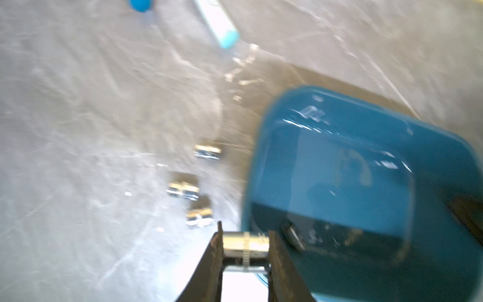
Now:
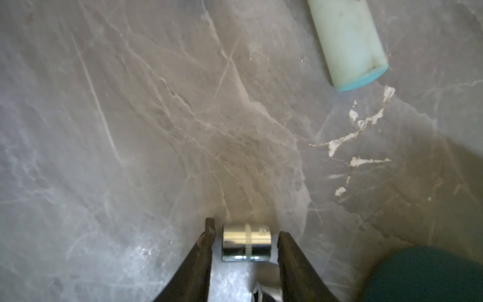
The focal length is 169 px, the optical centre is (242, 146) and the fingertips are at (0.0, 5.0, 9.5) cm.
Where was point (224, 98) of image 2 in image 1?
[168, 60]
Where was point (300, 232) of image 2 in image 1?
[218, 120]
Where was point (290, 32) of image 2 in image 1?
[197, 26]
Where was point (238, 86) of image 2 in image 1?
[174, 54]
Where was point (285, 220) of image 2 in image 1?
[209, 115]
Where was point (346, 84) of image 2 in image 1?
[222, 44]
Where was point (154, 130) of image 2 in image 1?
[136, 79]
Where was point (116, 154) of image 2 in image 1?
[117, 93]
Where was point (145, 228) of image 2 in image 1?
[136, 127]
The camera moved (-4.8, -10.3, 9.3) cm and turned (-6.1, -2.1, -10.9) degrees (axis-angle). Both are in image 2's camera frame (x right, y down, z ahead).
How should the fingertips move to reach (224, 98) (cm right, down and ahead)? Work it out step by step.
Same point in image 1: (168, 60)
Lens distortion: small, but non-square pixels can throw off triangulation
Depth ≈ 9.7 cm
Right of the camera ≈ -1.0 cm
Down from the camera ≈ -2.6 cm
From the fingertips = (right, down, depth) - fingertips = (-1.0, -2.6, 9.7) - (0.0, 5.0, 9.5) = (-1.0, -7.6, 0.2) cm
Would the fingertips close on that exact spot? no
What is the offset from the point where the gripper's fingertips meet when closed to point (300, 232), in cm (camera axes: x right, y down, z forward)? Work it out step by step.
Same point in image 1: (218, 120)
Lens distortion: small
With the camera's turn undone = (218, 120) rotated by (6.1, 2.1, 10.9) degrees = (231, 98)
Shift in y = 98 - 232 = -134 px
Pixels from centre = 98 - 146 = -48 px
Depth = (focal length * move down - pixels from centre * move ahead) / shift = (169 * (-10.3) - (-48) * 9.3) / (-134) = (-1740.7 - (-446.4)) / (-134) = -1294.3 / (-134) = 9.7 cm
Right of the camera ≈ 3.3 cm
Down from the camera ≈ 4.6 cm
From the fingertips = (right, down, depth) - fingertips = (3.3, 4.6, 9.7) - (0.0, 5.0, 9.5) = (3.3, -0.4, 0.2) cm
Would the fingertips close on that exact spot? maybe
